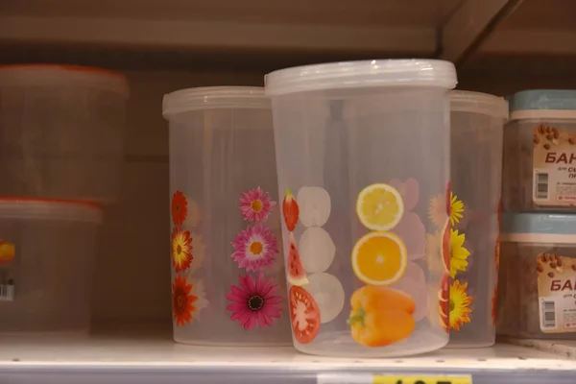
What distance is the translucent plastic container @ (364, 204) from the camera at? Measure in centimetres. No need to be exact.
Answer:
77 centimetres
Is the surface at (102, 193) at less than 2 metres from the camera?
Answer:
yes
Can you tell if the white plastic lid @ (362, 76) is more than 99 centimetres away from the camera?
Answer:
no
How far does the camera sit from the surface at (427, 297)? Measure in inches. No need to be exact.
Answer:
31 inches
